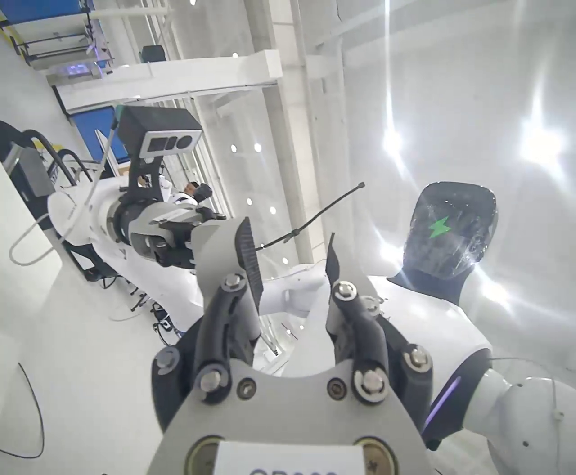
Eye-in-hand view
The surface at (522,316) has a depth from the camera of 101.0 in.
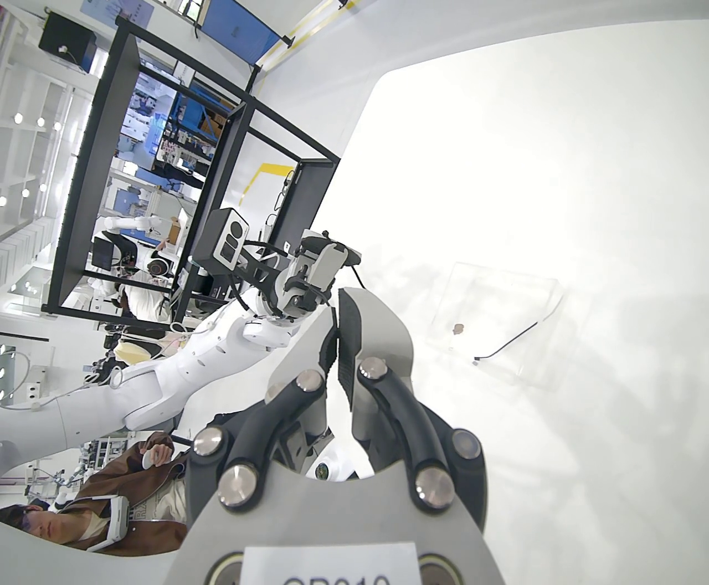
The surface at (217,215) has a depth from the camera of 10.8 in.
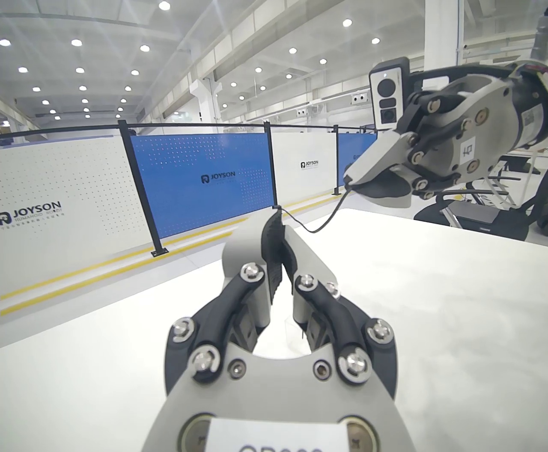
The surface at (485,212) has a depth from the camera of 35.4 in.
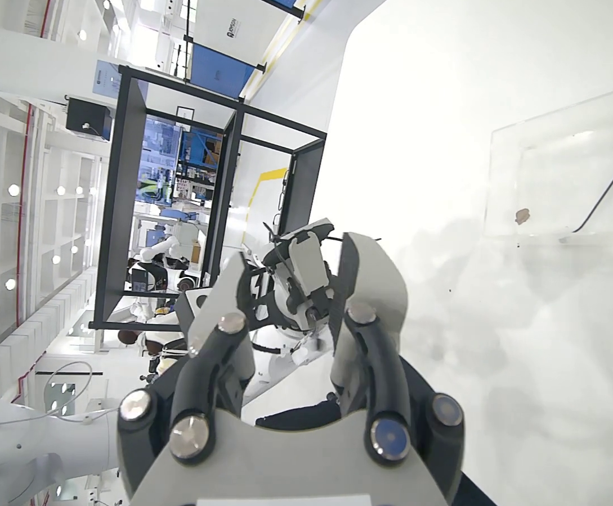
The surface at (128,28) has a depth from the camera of 164.4 in.
